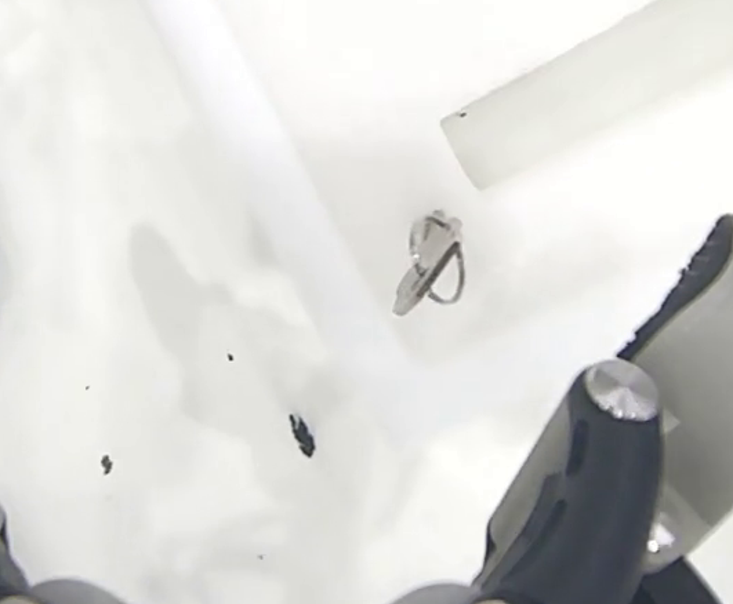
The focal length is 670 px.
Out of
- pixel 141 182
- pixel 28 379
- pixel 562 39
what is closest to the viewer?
pixel 562 39

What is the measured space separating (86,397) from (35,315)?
0.035 meters

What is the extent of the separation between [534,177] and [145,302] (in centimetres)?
13.4

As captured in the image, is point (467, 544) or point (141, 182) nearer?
point (141, 182)

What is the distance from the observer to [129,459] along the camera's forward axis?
0.239 meters

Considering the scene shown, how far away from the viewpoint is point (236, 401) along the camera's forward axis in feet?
0.755

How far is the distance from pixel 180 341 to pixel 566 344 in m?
0.125

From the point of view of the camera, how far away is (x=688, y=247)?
172 millimetres

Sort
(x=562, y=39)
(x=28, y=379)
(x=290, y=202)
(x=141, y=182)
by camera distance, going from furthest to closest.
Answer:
(x=28, y=379), (x=141, y=182), (x=290, y=202), (x=562, y=39)

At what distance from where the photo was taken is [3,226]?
0.712 ft

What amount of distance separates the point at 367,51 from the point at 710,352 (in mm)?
110

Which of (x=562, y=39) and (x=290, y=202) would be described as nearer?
(x=562, y=39)

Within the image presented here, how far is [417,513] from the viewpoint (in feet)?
0.777

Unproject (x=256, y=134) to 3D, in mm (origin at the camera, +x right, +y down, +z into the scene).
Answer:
(-33, -46, 179)

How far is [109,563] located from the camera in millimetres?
251

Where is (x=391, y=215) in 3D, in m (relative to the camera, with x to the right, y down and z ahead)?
(0.005, -0.025, 0.198)

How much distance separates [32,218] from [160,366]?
6.8 cm

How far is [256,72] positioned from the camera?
0.534 feet

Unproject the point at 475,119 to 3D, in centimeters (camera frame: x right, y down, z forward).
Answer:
(2.6, -4.6, 16.6)

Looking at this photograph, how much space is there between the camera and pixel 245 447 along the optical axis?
0.235 meters

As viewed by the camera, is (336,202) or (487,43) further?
(336,202)

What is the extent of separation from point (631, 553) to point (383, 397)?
154mm

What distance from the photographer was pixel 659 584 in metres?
0.090
